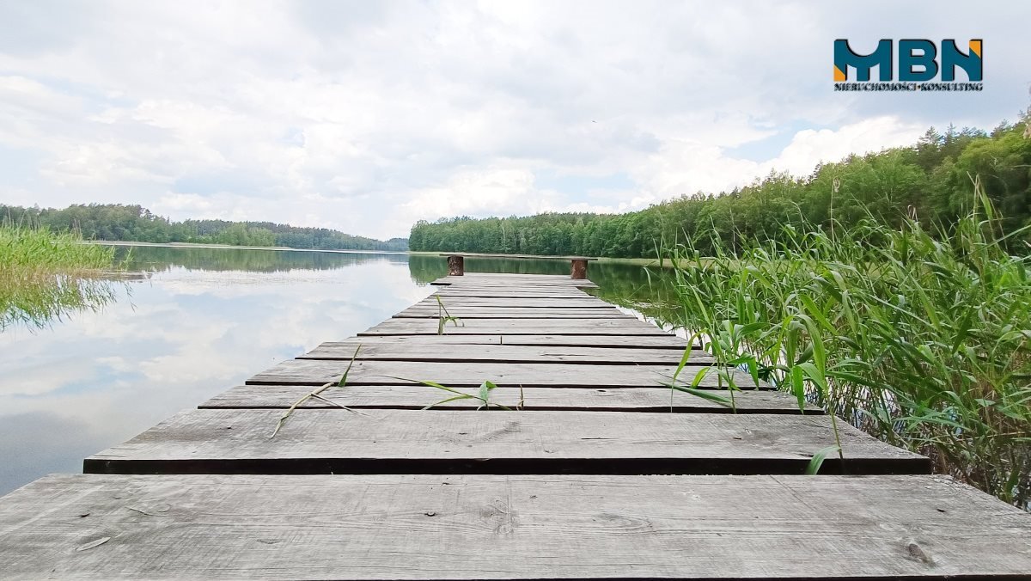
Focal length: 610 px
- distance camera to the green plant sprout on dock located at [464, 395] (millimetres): 1059
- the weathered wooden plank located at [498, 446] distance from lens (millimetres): 840
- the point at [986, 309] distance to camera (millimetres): 1183
